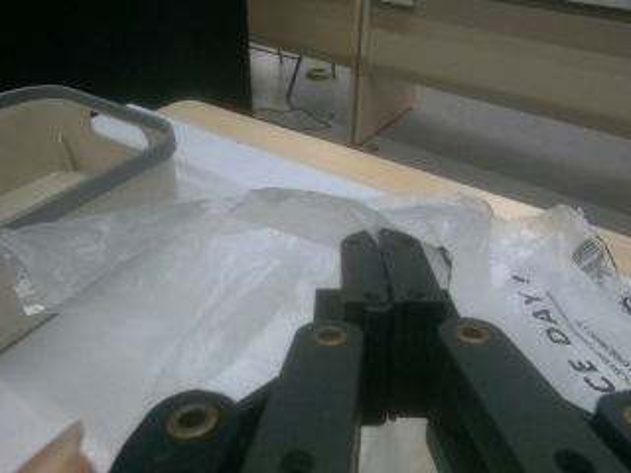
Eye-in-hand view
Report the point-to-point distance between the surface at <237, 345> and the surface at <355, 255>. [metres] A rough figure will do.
0.21
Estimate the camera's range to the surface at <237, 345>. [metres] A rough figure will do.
0.29
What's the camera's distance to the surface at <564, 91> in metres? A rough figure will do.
1.35
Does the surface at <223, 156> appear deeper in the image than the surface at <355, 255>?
Yes.
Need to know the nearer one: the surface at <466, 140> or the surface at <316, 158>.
surface at <316, 158>
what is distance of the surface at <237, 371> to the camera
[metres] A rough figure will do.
0.28
